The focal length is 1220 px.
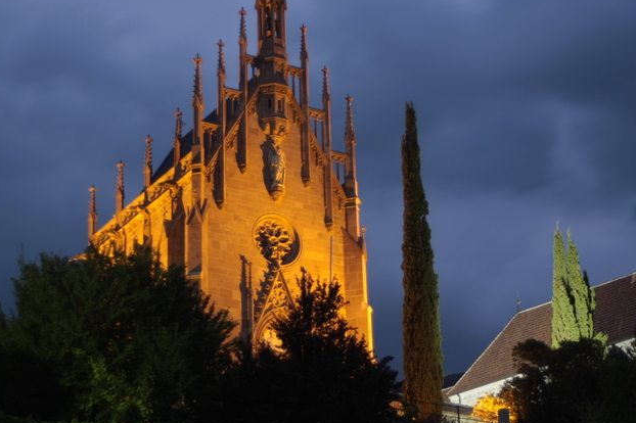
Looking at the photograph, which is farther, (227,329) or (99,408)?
(227,329)

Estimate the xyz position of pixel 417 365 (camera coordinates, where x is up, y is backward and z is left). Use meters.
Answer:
(-5.22, -41.84, -3.38)

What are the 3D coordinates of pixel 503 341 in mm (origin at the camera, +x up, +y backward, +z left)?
(-6418, -60770, -9138)

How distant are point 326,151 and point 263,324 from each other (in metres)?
8.75

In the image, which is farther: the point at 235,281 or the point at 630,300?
the point at 630,300

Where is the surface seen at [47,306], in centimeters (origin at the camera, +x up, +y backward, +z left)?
(-249, -3213, 712)

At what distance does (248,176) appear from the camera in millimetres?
48584

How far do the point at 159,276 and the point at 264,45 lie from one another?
773 inches

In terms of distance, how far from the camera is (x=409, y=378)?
137 feet

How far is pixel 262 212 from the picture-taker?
4835 cm

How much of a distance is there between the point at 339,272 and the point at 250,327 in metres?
5.58

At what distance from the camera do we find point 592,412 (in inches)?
1272

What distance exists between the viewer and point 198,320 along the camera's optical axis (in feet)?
115

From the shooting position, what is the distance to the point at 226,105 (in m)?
49.7

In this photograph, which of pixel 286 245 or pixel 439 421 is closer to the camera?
pixel 439 421

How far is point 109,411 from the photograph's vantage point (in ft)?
94.1

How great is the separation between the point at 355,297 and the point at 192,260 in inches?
296

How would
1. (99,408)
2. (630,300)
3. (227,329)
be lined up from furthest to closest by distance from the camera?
(630,300) → (227,329) → (99,408)

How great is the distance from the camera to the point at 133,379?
30907 mm

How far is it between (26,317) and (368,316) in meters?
19.5

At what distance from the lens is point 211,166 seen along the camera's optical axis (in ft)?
156

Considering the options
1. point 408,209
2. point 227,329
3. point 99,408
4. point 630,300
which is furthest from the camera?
point 630,300

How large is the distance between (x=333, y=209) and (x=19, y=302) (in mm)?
19563
